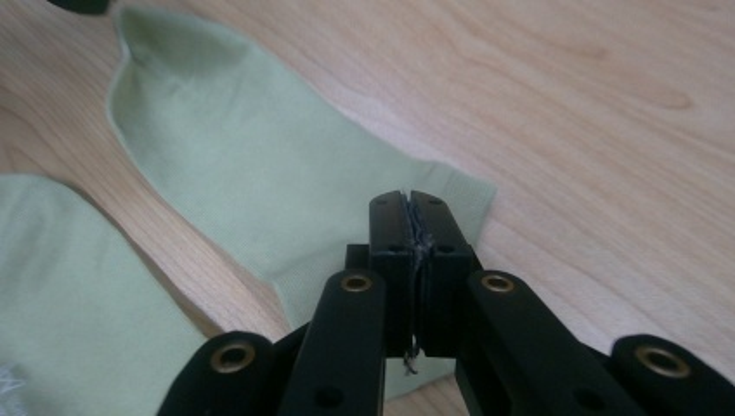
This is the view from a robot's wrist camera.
* **farther from viewpoint the point at column 253, row 297 vs the point at column 271, row 108:** The point at column 271, row 108
* **proximity winner the point at column 489, row 84 vs the point at column 401, row 295:** The point at column 401, row 295
* **the point at column 500, row 182 z-depth:** 0.16 meters
* **the point at column 671, row 227 depth value:** 0.15 meters
* **the point at column 274, row 250 camera distance:** 0.14 meters
